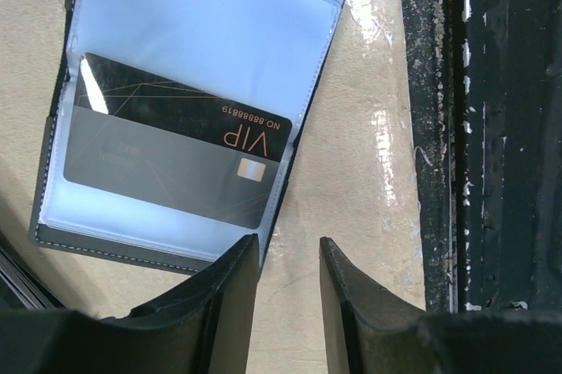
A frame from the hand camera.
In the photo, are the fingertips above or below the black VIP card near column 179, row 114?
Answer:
Below
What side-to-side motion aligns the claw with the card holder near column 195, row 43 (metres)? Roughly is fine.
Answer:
Left: 0.04 m
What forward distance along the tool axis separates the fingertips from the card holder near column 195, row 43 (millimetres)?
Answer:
52 mm
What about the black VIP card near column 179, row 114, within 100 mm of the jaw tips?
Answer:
Yep
